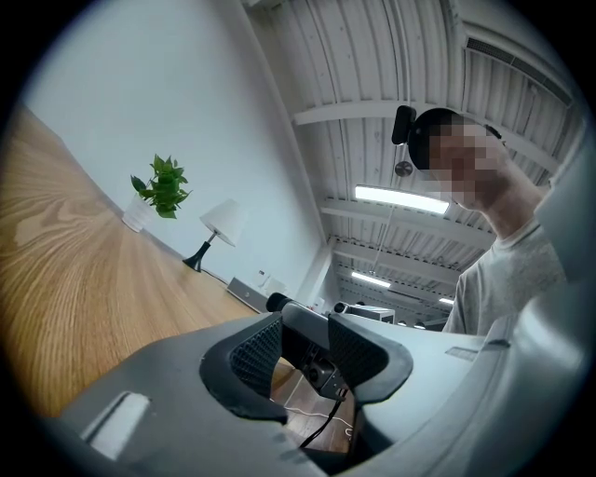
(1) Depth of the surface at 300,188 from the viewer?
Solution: 2.30 m
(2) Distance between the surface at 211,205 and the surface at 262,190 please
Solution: 0.65 m
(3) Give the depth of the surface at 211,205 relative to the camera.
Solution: 1.14 m
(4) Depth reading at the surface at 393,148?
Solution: 1.54 m
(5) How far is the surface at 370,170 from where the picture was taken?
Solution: 1.99 m
